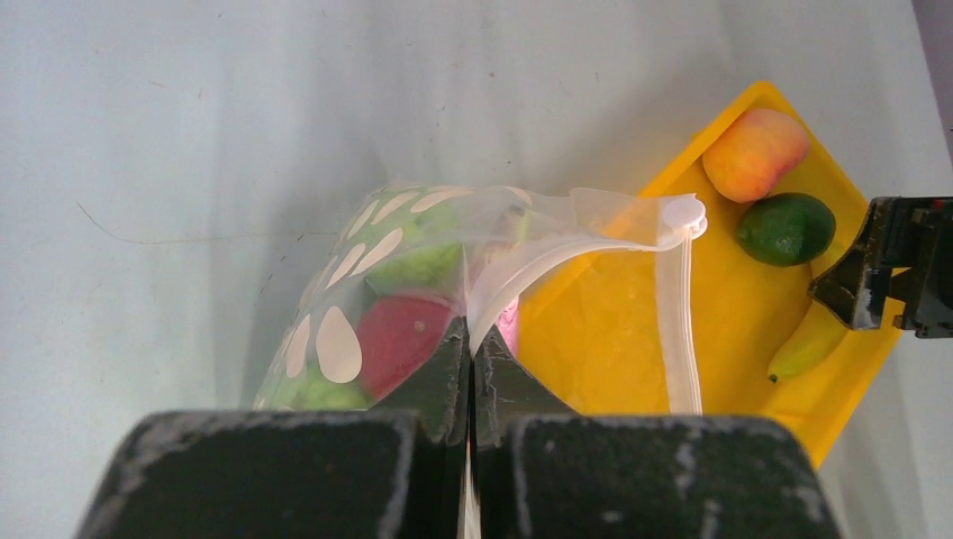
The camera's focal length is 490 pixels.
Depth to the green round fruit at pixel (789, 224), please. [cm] 41 cm
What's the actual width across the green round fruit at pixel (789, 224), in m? 0.08 m
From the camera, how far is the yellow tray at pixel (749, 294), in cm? 45 cm
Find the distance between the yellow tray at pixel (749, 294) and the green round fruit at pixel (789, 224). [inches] 3 in
